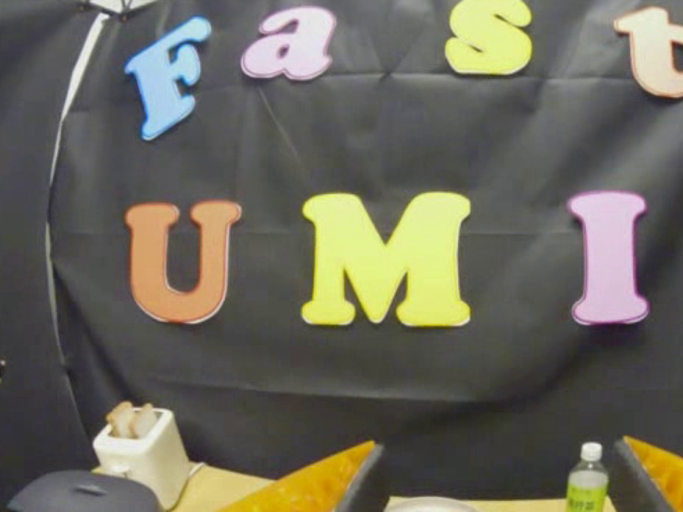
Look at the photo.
Operator: Tell me whether point (x=655, y=293) is closer to the camera than point (x=165, y=348).
a. Yes b. No
Robot: a
Operator: Based on this photo, what's the distance between point (x=354, y=400) and point (x=655, y=293)?
a. 45.7 inches b. 28.0 inches c. 17.1 inches
Robot: b
Operator: Distance from camera to point (x=354, y=400): does it exceed 72 inches?
a. Yes b. No
Robot: b
Operator: Can you tell me whether point (x=222, y=360) or point (x=626, y=364) is closer to the camera?
a. point (x=626, y=364) b. point (x=222, y=360)
Robot: a
Operator: Can you tell how far point (x=188, y=464) is from the camera?
a. 33.7 inches b. 62.8 inches
Robot: a
